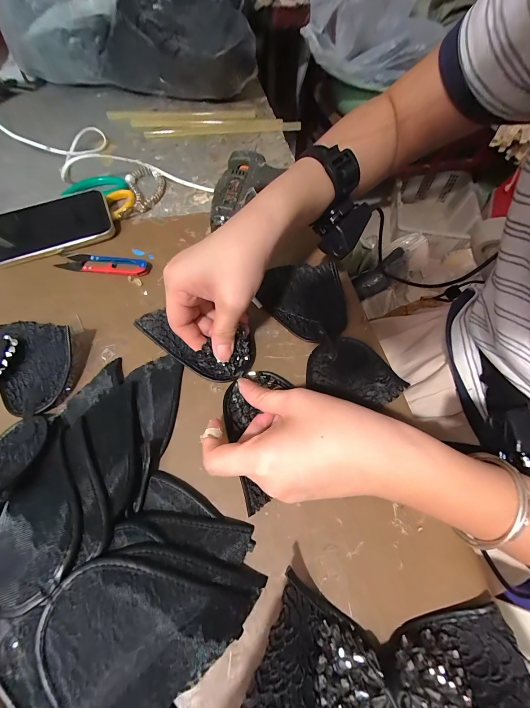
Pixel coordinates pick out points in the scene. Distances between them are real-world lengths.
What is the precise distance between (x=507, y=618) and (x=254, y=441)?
27.2 cm

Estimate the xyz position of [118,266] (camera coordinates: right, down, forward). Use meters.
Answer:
(-0.177, -0.105, 0.338)

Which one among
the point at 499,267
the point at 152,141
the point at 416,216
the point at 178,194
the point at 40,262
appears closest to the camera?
the point at 499,267

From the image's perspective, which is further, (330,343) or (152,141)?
(152,141)

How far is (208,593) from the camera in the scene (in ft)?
0.61

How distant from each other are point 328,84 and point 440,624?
1.43 meters

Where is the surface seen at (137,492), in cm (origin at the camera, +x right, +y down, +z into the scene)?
(-10.0, 10.8, 21.9)

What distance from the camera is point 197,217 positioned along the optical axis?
38.2 centimetres

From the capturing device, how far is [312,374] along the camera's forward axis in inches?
10.99

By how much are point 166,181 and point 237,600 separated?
500 millimetres

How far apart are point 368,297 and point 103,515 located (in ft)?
3.50

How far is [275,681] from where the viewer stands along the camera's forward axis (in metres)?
0.15

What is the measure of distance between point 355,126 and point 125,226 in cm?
30.4

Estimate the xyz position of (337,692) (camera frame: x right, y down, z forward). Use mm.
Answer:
(42, 197, 162)

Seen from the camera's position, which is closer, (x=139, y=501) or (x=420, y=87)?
(x=139, y=501)

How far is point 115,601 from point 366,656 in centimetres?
16.0

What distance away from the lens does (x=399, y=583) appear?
0.20 meters

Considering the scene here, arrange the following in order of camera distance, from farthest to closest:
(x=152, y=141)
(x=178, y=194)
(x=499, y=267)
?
(x=152, y=141) > (x=178, y=194) > (x=499, y=267)

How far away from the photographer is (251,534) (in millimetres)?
216

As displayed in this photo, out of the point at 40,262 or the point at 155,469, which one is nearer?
the point at 155,469

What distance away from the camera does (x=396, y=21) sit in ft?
2.47

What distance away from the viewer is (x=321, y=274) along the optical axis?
1.012ft

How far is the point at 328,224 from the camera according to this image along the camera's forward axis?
11.40 inches
